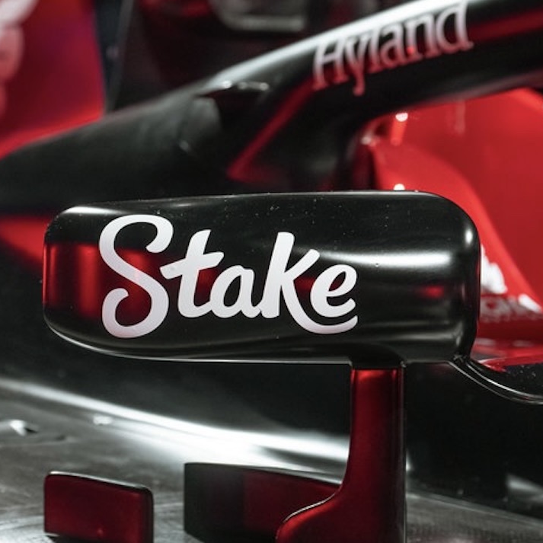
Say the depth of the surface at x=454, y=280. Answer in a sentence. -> The distance from the camera to the surface at x=454, y=280 comes out to 1056 mm.
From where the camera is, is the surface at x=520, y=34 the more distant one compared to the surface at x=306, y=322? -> yes
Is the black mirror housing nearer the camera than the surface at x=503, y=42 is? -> yes
